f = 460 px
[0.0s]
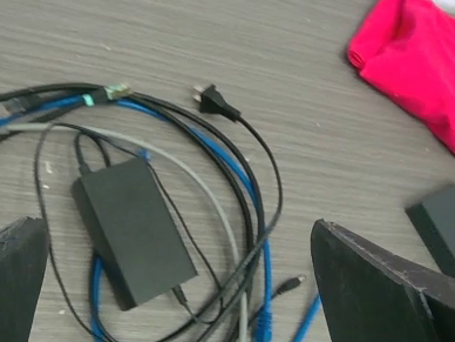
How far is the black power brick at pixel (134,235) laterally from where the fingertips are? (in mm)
36 millimetres left.
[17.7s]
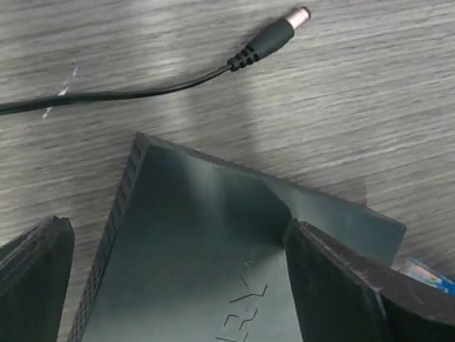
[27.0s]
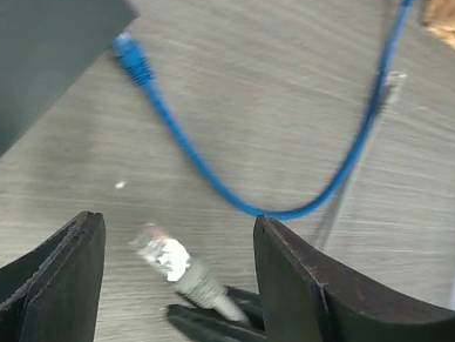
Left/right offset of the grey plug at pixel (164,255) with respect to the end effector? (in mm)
5 millimetres left.
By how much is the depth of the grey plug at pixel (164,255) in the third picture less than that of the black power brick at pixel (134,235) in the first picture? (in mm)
180 millimetres.
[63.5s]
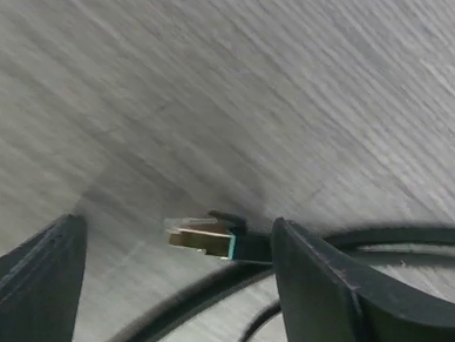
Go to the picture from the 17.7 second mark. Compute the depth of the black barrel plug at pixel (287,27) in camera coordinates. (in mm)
Around 155 millimetres.
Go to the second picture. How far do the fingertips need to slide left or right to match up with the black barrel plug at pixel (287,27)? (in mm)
37 millimetres right.
